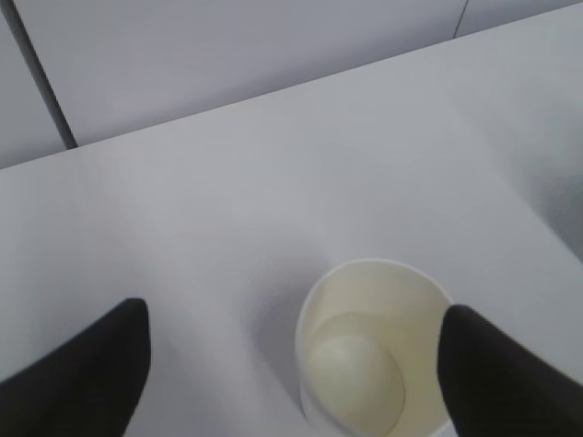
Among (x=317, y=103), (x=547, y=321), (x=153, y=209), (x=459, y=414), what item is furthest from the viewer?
(x=317, y=103)

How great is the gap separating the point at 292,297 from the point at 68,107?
0.752 ft

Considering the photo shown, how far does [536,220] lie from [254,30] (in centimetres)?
26.8

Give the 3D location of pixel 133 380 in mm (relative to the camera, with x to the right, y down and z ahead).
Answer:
(-38, 38, 110)

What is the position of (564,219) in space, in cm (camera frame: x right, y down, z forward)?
(20.3, 0.1, 34.0)

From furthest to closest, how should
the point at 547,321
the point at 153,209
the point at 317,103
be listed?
the point at 317,103 > the point at 153,209 > the point at 547,321

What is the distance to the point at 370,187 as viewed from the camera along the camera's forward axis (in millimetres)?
349

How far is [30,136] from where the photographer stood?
0.353 metres

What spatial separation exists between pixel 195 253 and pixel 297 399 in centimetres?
11.4

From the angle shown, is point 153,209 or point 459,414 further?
point 153,209

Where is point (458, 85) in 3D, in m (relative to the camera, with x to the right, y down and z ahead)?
(0.157, -0.126, 0.427)

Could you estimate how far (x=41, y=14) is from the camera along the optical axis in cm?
29.1

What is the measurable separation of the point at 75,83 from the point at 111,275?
153 millimetres

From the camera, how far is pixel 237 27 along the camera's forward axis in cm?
36.7

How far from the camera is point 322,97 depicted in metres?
0.407

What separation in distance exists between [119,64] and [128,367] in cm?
29.8

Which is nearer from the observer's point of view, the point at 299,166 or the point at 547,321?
the point at 547,321

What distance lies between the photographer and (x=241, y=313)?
0.284 meters

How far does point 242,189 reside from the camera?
342mm

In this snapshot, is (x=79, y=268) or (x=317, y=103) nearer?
(x=79, y=268)

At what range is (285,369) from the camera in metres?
0.266

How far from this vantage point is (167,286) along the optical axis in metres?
0.292

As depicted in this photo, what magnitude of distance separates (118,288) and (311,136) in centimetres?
19.1
